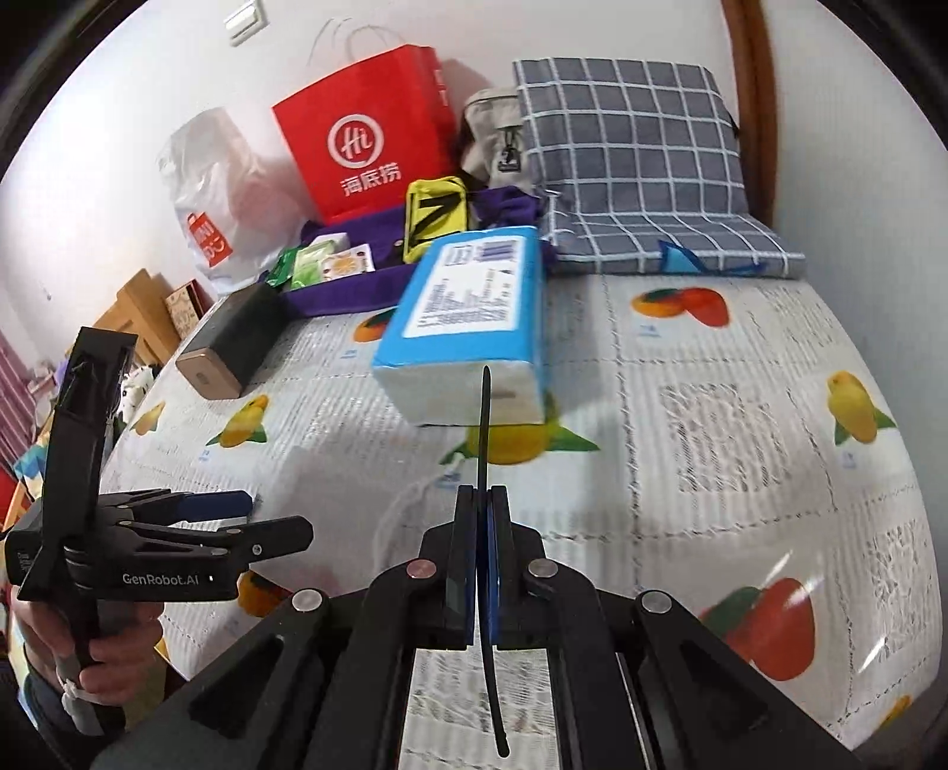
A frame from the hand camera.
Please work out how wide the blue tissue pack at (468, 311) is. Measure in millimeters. 89
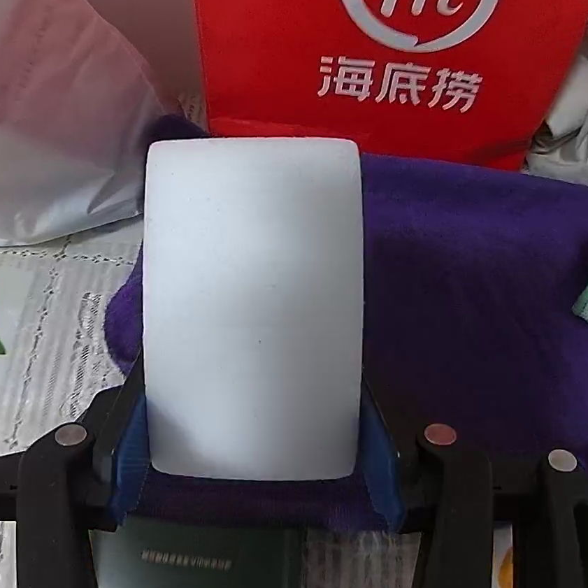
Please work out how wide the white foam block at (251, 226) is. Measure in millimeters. 49
